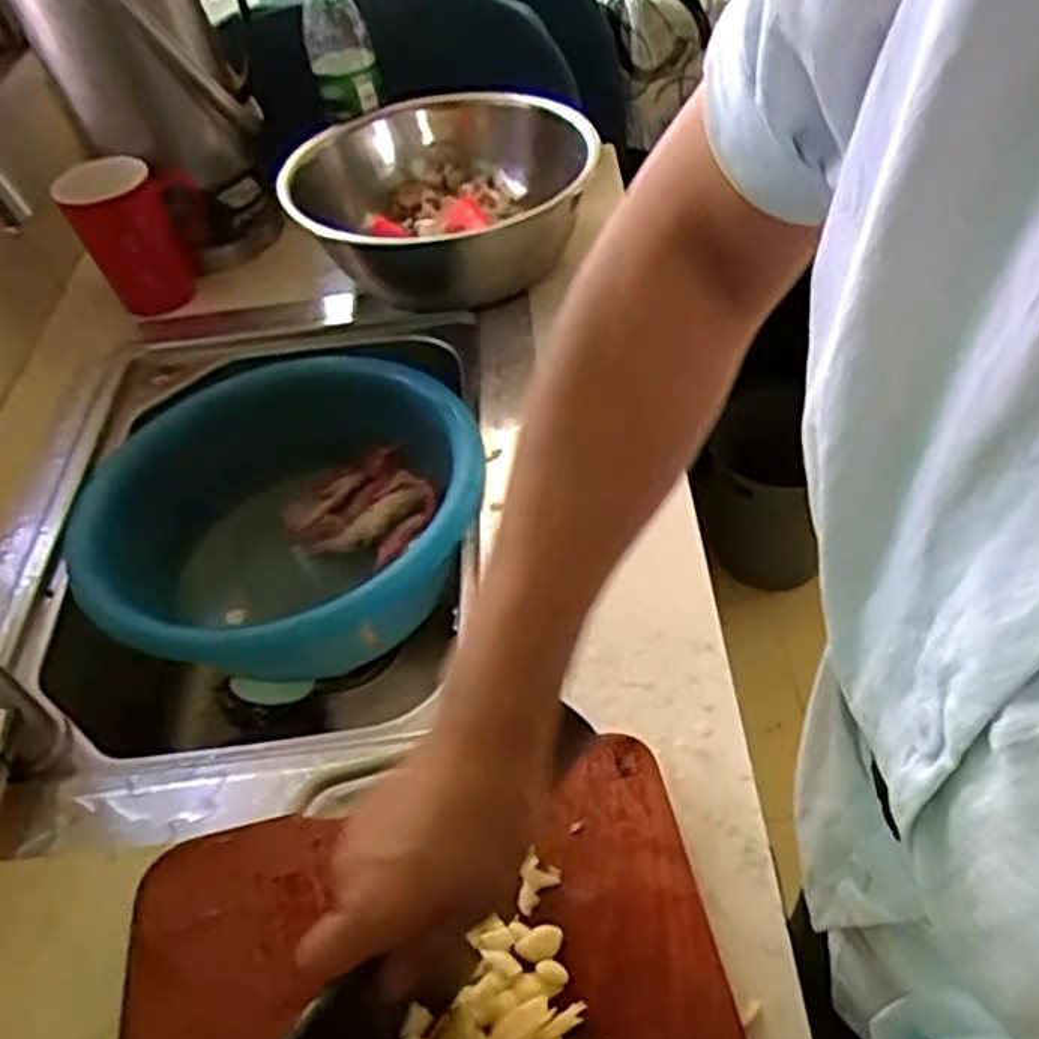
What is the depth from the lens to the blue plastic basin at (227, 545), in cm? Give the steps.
Edge pixels: (71, 519), (477, 519)
True size across the line of sight ≈ 33.7 cm
Size in the image = 477 − 71 = 406 px
Focal length ≈ 900 px
Depth = focal length × true size / size in the image = 900 × 33.7 / 406 = 74.7 cm
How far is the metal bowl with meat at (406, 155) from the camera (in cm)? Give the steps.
Edge pixels: (274, 186), (587, 186)
True size across the line of sight ≈ 30.4 cm
Size in the image = 587 − 274 = 313 px
Depth = focal length × true size / size in the image = 900 × 30.4 / 313 = 87.4 cm
